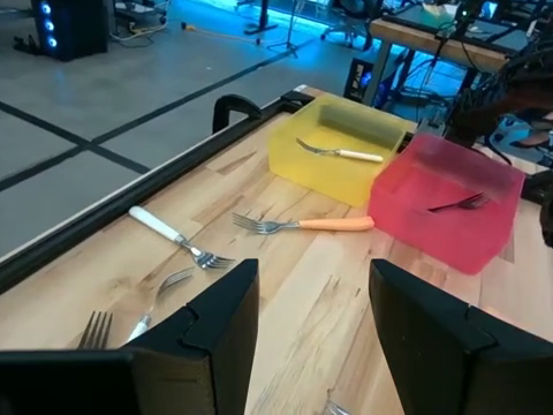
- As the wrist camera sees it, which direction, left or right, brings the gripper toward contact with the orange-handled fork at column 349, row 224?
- Right
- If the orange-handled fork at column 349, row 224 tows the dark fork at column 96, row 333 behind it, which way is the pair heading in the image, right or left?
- Right
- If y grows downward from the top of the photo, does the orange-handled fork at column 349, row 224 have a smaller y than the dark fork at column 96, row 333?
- Yes
